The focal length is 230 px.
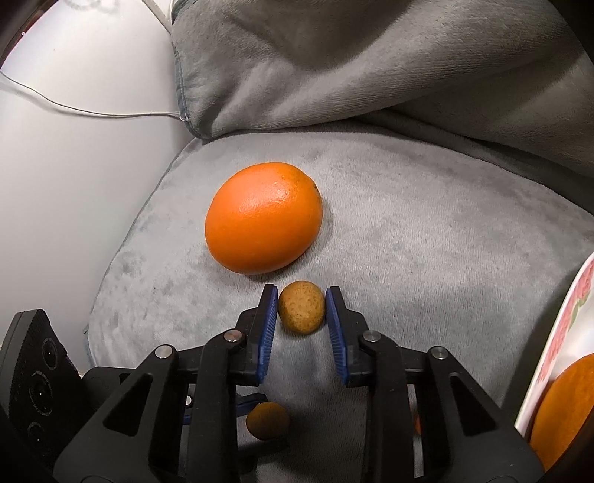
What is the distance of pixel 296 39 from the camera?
0.14 metres

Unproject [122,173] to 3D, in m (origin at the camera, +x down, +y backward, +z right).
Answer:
(-0.088, -0.247, -0.253)

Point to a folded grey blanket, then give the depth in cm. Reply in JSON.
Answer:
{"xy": [371, 67], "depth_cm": 11.7}

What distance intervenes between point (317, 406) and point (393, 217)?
4.76 inches

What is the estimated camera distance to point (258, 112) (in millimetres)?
210

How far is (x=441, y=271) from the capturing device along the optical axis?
108 mm

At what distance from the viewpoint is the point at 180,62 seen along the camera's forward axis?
0.644 ft

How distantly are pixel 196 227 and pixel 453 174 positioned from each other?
0.22 meters

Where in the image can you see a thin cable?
(78, 110)

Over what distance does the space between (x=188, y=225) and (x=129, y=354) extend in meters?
0.16

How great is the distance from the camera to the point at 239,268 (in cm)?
13.0

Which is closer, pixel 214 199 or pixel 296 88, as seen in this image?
pixel 214 199

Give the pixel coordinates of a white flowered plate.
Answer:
[564,316]

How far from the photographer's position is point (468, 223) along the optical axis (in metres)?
0.11

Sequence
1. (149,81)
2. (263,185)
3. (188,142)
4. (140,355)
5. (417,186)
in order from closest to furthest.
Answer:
(263,185), (417,186), (140,355), (149,81), (188,142)

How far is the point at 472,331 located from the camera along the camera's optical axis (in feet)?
0.28

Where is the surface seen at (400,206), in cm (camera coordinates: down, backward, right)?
(-1.8, -13.5, 6.5)

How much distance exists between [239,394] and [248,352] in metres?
0.08

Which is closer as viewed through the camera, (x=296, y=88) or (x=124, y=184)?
(x=296, y=88)

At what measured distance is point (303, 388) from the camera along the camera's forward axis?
10.8cm
